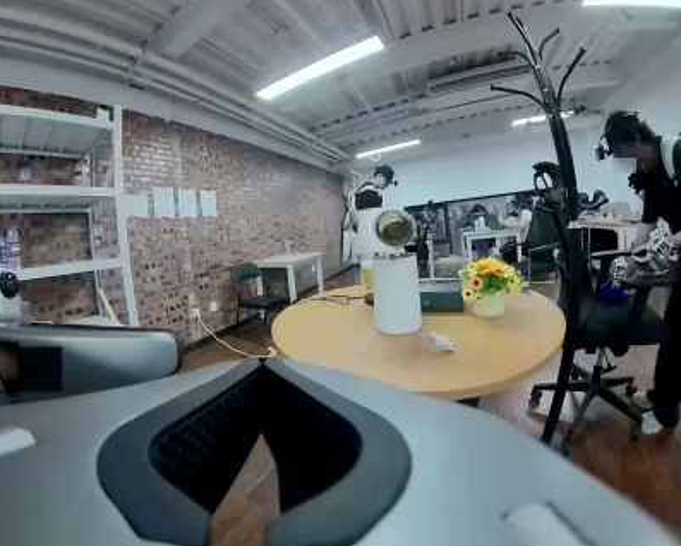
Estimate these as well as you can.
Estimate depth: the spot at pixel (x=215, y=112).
246.6cm, roughly.
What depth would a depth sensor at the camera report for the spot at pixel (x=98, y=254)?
Close to 106.2cm.
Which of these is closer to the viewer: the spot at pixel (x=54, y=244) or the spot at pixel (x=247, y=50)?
Going with the spot at pixel (x=54, y=244).
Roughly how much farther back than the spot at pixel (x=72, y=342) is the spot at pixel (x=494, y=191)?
492.5cm, approximately.
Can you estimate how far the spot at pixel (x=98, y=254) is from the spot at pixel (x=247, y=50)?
Estimated: 241.7cm.
